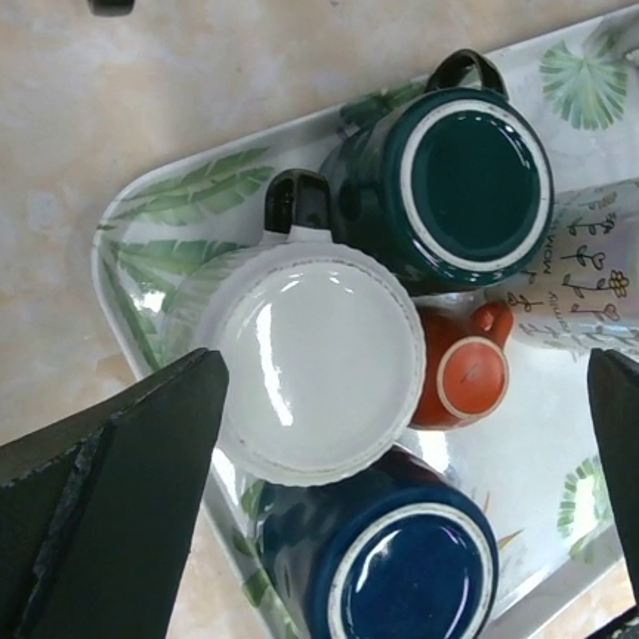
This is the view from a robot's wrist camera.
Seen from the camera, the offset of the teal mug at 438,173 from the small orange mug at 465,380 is 14 millimetres left, 86 millimetres up and 38 millimetres back.
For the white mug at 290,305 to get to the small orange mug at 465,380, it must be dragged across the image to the right.
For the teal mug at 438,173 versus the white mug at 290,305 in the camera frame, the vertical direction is up.
